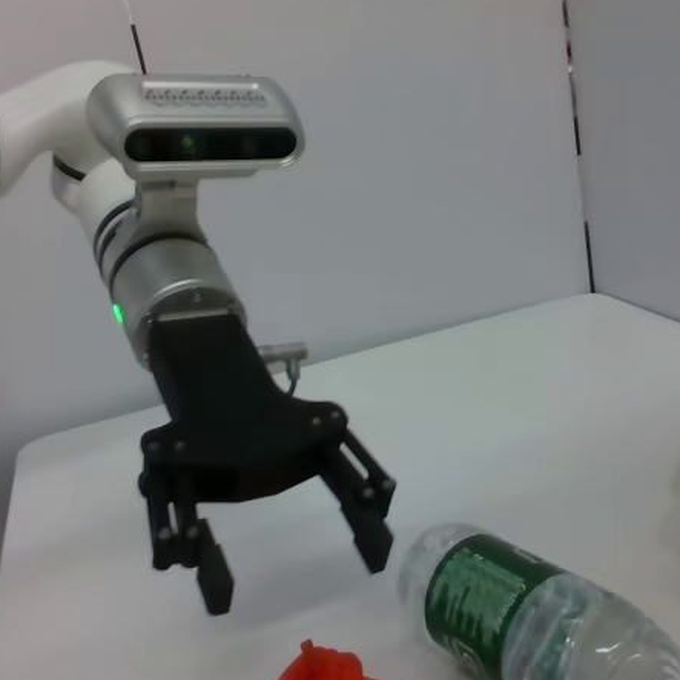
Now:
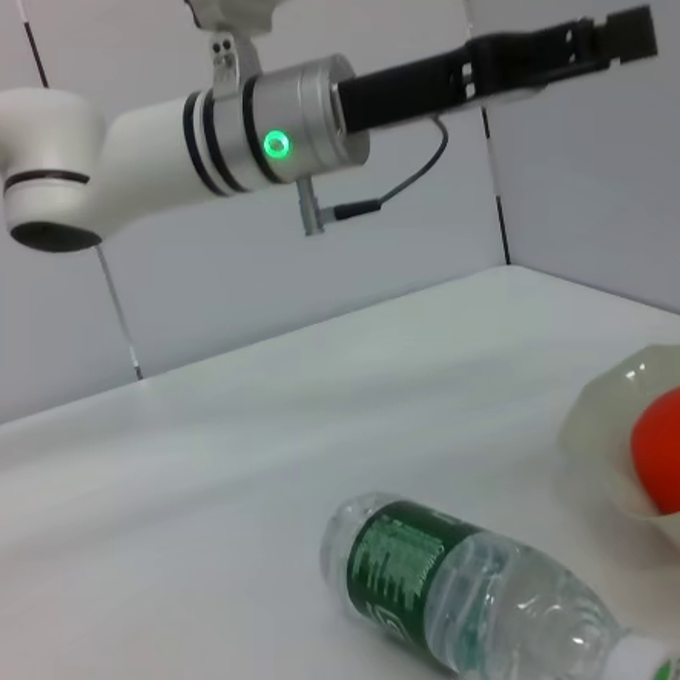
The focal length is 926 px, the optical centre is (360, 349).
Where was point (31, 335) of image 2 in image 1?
[124, 340]
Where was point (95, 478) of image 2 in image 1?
hidden
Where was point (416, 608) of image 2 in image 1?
[494, 644]
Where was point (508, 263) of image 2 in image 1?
[593, 291]
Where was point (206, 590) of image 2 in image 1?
[284, 605]
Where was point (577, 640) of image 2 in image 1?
out of view
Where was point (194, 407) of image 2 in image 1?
hidden
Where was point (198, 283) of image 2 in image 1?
[285, 297]
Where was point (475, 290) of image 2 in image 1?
[558, 318]
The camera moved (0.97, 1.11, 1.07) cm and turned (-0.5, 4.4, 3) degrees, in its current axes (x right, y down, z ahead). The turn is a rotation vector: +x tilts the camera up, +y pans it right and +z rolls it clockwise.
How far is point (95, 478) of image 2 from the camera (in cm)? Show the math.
Match in image 1: hidden, so can't triangulate
Estimated depth ≈ 70.1 cm
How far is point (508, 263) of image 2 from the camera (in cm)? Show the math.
Match in image 1: (593, 291)
Lens distortion: small
Corrected for the turn = (593, 291) rotated by (0.5, -4.4, -3) degrees = (515, 274)
Parallax in y = 274 - 263 = 11 px
Pixels from centre = 274 - 349 = -75 px
Depth = (focal length × move down - pixels from centre × move ahead) / parallax = (926 × 1.11 - (-75) × 1.07) / 11 = (1027.86 - (-80.25)) / 11 = 1108.11 / 11 = 100.7 cm
